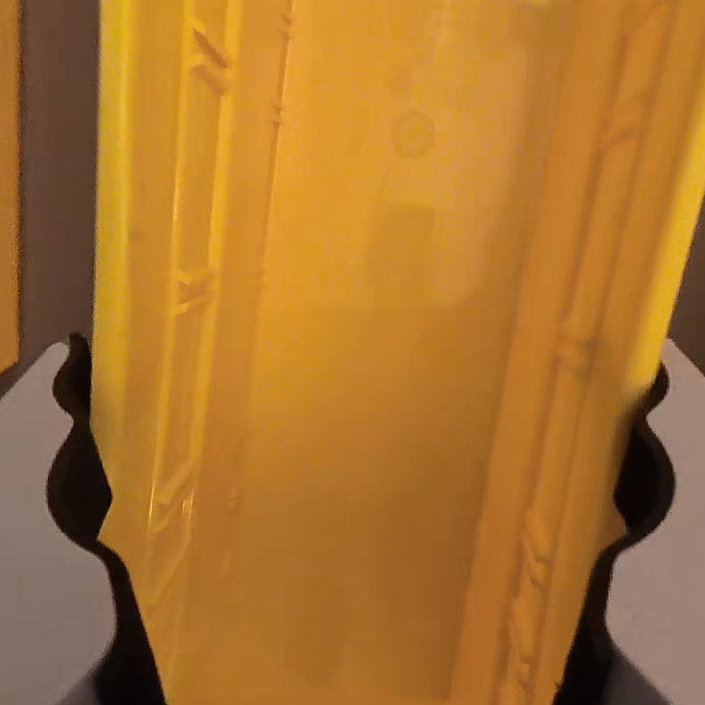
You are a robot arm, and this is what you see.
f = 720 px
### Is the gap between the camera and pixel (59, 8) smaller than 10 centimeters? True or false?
False.

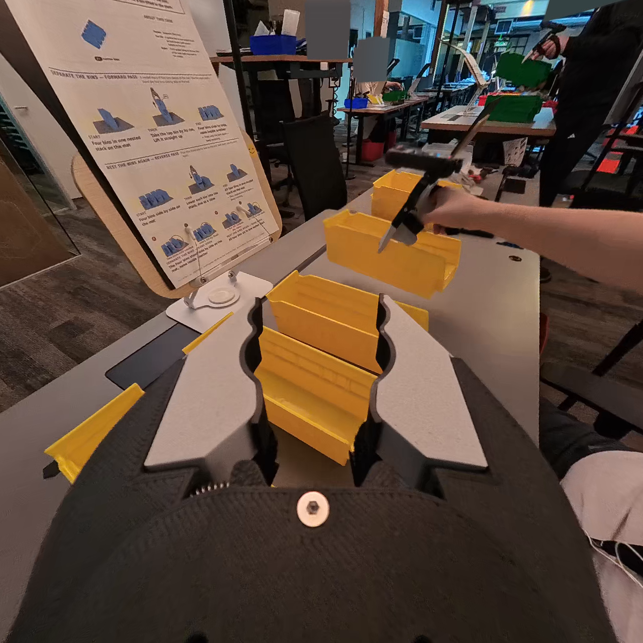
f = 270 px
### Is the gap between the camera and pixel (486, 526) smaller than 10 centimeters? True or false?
True.

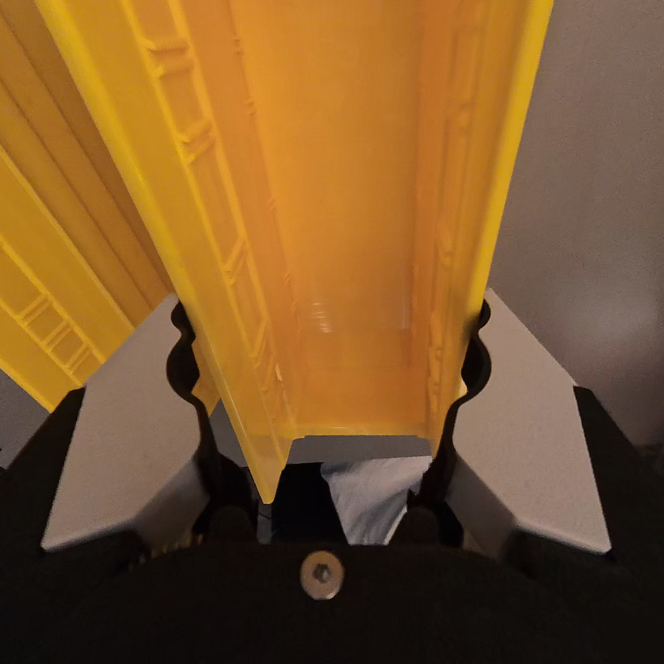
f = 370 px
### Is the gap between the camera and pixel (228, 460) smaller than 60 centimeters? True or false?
True.

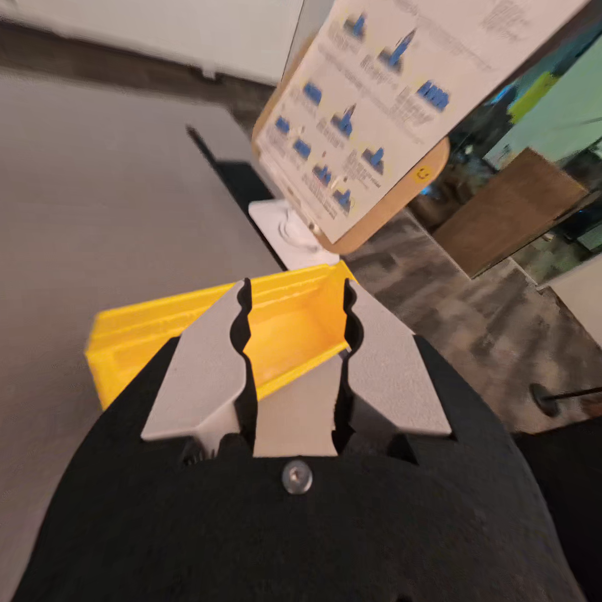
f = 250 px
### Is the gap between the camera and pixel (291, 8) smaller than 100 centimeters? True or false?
False.

